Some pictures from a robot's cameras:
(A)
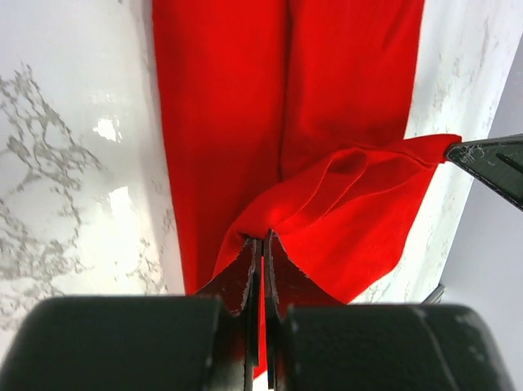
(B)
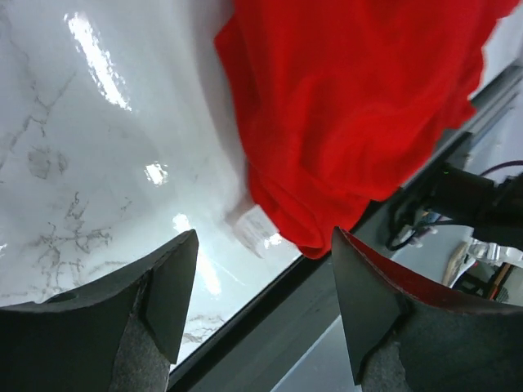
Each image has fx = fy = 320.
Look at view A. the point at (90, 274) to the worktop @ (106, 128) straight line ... 0.076 m
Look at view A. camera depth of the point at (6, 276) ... 0.138 m
